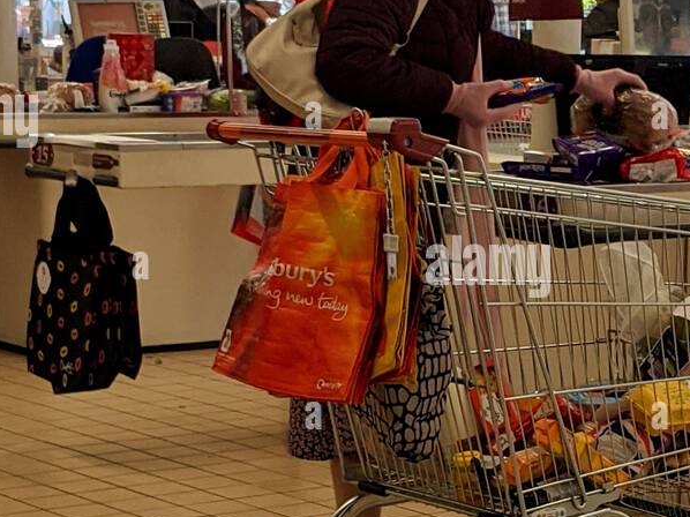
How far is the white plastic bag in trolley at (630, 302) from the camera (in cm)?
388.1
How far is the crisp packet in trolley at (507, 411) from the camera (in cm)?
356.6
